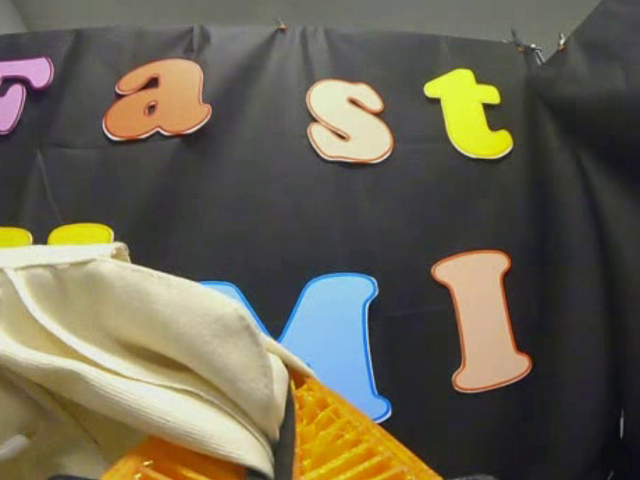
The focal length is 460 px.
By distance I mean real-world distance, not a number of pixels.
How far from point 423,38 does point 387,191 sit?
53.4 cm

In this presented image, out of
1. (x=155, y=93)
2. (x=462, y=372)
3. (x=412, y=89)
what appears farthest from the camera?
(x=412, y=89)

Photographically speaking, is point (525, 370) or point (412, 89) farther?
point (412, 89)

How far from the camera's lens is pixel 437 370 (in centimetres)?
69.5

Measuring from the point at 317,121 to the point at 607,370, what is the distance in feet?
2.660

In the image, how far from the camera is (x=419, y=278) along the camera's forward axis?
0.752m

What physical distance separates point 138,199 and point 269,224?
0.235 m

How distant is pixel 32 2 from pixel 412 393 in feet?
10.898

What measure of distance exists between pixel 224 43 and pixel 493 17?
245.2 cm

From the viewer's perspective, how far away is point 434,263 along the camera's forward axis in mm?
769

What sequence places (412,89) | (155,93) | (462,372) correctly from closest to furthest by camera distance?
(462,372) < (155,93) < (412,89)

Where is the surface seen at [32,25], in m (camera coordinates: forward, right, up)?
(2.398, -2.092, 1.714)

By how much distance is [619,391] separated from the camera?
0.684m

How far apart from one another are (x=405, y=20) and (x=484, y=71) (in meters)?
2.010

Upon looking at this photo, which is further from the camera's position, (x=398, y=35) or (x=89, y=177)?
(x=398, y=35)

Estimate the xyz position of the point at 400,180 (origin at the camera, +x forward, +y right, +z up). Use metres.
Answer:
(0.826, 0.152, 0.125)

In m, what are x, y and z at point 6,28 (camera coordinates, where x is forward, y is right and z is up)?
(2.095, -2.074, 1.524)

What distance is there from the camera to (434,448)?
64.4 cm

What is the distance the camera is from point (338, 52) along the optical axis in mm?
945

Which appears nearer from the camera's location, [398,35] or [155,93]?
[155,93]

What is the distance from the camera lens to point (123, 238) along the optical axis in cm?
69.5

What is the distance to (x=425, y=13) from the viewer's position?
2.526m

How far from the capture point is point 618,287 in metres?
0.742
